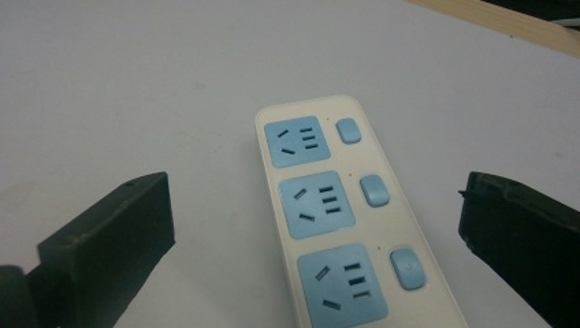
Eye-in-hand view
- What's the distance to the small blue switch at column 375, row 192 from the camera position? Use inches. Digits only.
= 6.2
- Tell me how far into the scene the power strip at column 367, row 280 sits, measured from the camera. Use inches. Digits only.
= 5.3
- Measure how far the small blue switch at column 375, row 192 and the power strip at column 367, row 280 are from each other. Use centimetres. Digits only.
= 4.6
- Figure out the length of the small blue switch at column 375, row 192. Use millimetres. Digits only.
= 18
